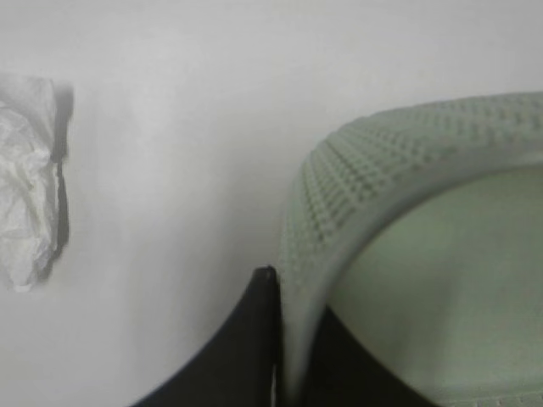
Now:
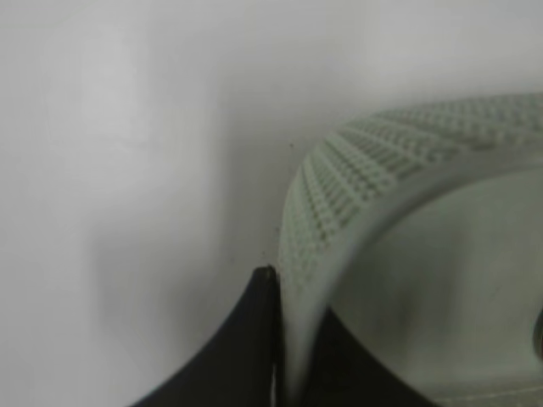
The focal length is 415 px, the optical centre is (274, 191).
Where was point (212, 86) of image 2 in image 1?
out of view
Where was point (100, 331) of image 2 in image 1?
[278, 135]
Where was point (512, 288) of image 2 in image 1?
out of view
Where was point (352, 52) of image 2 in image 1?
out of view
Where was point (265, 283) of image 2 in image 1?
on the gripper
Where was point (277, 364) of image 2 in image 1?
on the gripper
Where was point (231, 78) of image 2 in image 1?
out of view
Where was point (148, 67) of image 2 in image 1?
out of view
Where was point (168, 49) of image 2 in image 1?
out of view
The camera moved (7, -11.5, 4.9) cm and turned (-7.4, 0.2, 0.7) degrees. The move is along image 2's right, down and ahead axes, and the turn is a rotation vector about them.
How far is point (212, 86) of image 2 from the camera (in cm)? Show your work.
Match in image 1: out of view, so can't triangulate
Depth by eye ≈ 15.2 cm
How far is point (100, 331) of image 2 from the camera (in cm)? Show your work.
Match in image 1: (278, 135)
Lens distortion: small
Corrected for the turn = (278, 135) rotated by (7.4, -0.2, -0.7) degrees = (276, 79)
Disparity in y = 79 - 331 = -252 px
Pixels from centre = 79 - 191 = -112 px
Depth = (focal length × move down - pixels from centre × move ahead) / disparity = (415 × (-11.5) - (-112) × 4.9) / (-252) = (-4772.5 - (-548.8)) / (-252) = -4223.7 / (-252) = 16.8 cm
